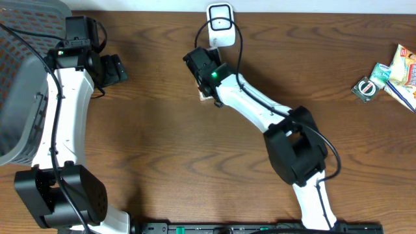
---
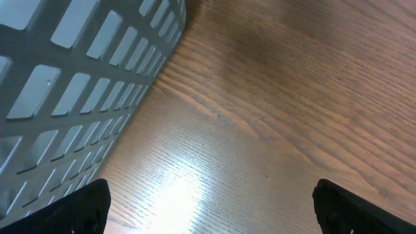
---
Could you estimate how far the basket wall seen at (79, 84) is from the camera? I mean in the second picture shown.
11 centimeters.
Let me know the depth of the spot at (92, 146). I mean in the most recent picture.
19 centimeters.
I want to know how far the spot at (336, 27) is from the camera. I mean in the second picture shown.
26 centimeters.
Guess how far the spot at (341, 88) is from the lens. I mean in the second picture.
26 centimeters.
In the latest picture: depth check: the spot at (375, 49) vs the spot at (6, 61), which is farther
The spot at (375, 49).
